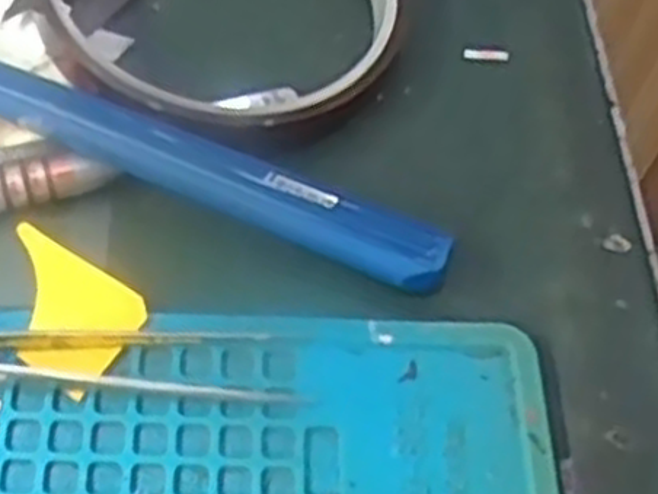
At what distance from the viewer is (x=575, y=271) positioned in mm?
224

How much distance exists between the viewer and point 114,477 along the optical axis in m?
0.19

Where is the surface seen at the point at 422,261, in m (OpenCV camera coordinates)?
(0.018, 0.003, 0.210)

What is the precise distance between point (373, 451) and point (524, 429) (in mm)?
29

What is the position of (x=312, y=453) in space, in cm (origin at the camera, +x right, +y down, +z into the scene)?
(-0.3, 3.9, 19.5)

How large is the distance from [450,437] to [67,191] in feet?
0.31

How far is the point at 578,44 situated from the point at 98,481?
154mm

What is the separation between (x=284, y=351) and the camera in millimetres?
204

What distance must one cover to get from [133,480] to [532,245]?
98 millimetres

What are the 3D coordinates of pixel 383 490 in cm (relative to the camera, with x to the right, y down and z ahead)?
(1.0, 4.5, 19.1)

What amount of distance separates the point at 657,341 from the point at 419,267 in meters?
0.05

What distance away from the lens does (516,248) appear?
22.6cm

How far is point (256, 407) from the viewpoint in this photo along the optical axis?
19.7cm

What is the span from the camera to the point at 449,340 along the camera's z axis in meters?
0.21

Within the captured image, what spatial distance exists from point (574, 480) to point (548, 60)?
0.10 m

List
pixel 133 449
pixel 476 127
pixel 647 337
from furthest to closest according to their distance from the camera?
pixel 476 127, pixel 647 337, pixel 133 449

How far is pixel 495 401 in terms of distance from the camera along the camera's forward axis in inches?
7.99

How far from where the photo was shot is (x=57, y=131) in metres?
0.21

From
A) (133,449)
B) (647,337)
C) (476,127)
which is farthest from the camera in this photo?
(476,127)

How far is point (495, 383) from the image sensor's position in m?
0.20

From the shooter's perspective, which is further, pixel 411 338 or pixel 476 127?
pixel 476 127
